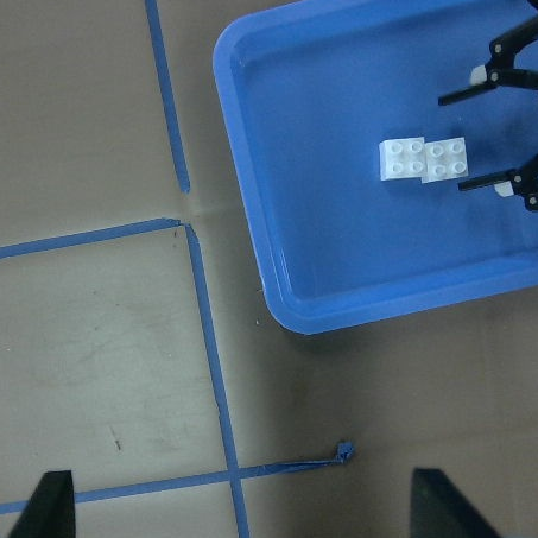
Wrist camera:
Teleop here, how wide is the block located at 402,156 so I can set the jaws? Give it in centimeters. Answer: 4
